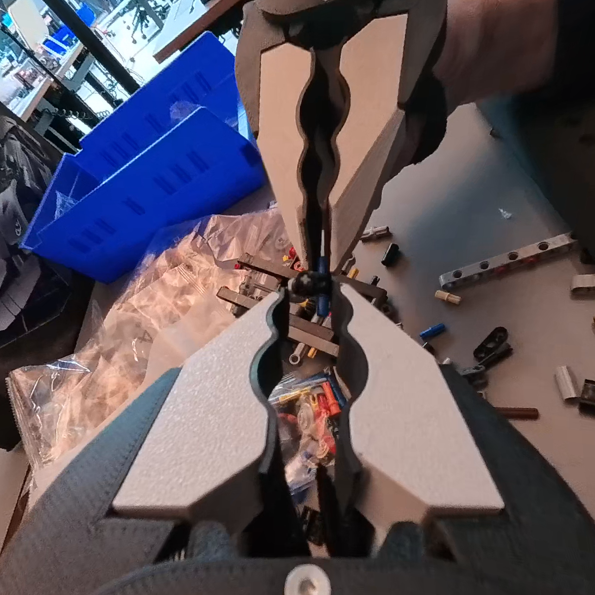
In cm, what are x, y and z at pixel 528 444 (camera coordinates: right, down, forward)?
(4.6, 3.0, 7.0)

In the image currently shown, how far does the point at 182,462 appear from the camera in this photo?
0.068 metres

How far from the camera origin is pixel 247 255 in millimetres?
296

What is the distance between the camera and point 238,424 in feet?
0.250

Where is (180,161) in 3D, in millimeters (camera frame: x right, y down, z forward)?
(-116, -133, 397)

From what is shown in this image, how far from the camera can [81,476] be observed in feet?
0.218

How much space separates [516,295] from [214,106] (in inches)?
19.17

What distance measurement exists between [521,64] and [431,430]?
9.68 inches

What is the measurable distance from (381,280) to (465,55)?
0.138m

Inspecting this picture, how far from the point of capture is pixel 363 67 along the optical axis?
0.500 ft

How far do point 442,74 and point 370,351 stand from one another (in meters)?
0.186

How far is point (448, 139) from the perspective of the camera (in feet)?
1.041

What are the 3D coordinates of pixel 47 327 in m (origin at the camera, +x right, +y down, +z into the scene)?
(-0.301, 0.040, 0.463)

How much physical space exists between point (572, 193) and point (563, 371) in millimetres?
104

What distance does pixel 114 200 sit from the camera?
1.380 ft

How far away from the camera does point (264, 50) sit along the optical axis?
177mm

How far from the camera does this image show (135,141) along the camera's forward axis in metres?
0.576
